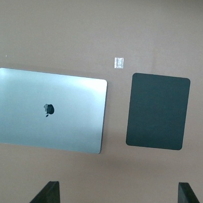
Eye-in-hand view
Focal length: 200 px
Image-frame vertical shift to point the jaws at the small white tag @ column 119, row 61	Up.
the small white tag @ column 119, row 61 depth estimate	56 cm.
